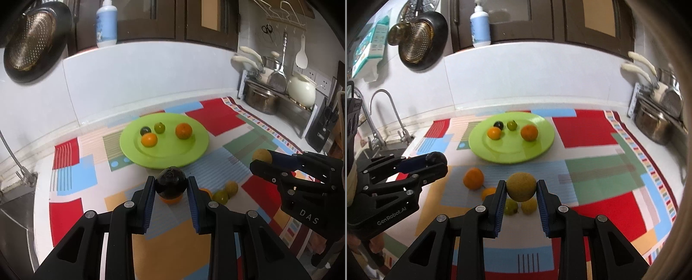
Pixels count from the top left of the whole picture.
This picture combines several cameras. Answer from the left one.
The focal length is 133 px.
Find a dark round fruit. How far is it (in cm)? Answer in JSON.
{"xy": [171, 182], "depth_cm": 10.4}
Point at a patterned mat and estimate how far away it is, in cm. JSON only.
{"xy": [85, 172], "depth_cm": 25.0}
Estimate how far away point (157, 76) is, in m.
0.37
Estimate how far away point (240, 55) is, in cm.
45.7
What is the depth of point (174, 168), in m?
0.12
